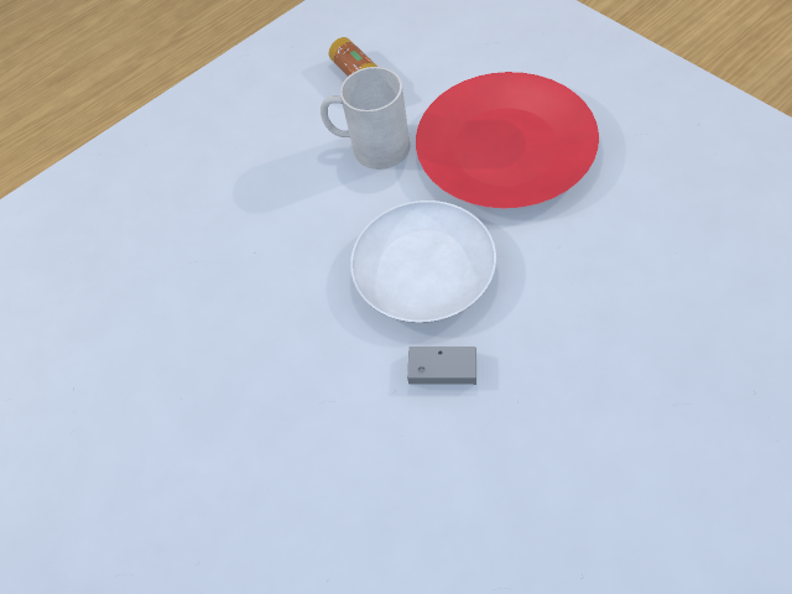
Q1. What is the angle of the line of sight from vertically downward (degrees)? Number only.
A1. 32

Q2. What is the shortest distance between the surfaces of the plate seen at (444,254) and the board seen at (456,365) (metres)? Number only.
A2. 0.029

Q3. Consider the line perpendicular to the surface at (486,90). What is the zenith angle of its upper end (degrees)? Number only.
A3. 24

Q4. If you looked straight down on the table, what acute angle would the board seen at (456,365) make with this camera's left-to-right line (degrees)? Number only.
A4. 3

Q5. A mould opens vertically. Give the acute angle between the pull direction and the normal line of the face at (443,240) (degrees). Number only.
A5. 1

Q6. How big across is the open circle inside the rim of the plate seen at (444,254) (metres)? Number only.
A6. 0.178

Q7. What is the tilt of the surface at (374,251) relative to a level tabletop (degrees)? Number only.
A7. 25

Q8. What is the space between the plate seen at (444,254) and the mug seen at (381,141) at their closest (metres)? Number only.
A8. 0.088

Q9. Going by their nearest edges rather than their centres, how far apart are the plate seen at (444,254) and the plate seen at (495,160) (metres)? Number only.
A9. 0.012

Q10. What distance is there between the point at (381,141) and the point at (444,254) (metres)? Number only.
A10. 0.180

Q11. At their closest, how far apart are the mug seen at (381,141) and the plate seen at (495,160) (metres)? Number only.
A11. 0.010

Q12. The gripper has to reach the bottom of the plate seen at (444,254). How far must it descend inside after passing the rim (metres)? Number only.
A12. 0.022

